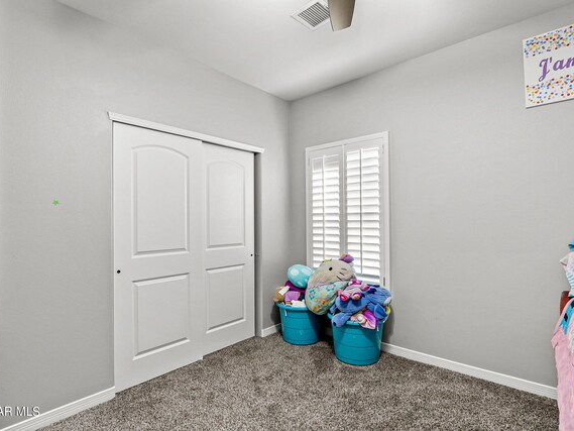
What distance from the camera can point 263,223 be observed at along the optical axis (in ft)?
11.8

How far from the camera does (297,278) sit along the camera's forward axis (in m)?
3.42

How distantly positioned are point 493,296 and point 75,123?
3262mm

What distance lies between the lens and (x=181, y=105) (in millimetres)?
2850

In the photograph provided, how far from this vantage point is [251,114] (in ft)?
11.4

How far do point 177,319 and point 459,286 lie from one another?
237cm

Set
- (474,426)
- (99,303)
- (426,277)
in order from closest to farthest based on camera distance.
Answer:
(474,426) < (99,303) < (426,277)

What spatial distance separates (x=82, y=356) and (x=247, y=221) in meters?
1.83

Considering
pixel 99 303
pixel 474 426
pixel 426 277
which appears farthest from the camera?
pixel 426 277

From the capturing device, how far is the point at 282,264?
3806 millimetres

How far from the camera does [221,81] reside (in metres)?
3.18

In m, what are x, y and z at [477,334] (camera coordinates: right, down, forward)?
(1.50, 0.94, 2.55)

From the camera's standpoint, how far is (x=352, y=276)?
3.05 metres

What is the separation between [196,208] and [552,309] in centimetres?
285

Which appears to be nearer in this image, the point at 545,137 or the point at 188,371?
the point at 545,137

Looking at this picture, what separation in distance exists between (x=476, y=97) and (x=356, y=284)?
184 centimetres

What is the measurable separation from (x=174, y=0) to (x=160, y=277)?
2010 millimetres

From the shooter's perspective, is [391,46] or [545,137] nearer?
[545,137]

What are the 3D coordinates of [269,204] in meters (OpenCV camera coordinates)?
(-0.19, -0.12, 3.67)

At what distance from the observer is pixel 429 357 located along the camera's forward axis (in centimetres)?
280

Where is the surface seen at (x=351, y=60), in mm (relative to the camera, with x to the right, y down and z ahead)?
(577, -1385, 2910)

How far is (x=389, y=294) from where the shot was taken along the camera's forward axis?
292 centimetres

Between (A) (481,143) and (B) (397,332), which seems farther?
(B) (397,332)
